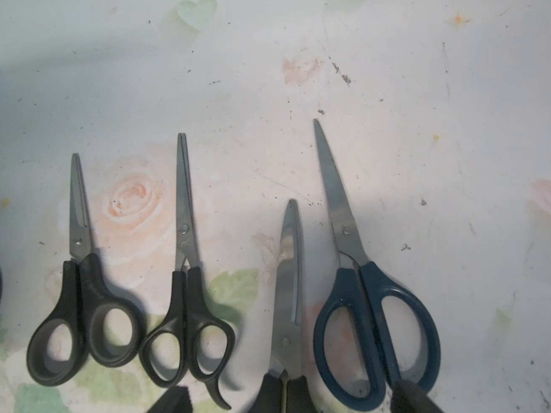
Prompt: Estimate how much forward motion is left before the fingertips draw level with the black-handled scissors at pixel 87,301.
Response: 7.2cm

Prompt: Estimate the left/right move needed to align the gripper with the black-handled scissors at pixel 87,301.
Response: 11.9cm left

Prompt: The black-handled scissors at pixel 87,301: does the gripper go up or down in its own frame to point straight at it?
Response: down

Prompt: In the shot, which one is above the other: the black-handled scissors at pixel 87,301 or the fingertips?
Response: the black-handled scissors at pixel 87,301

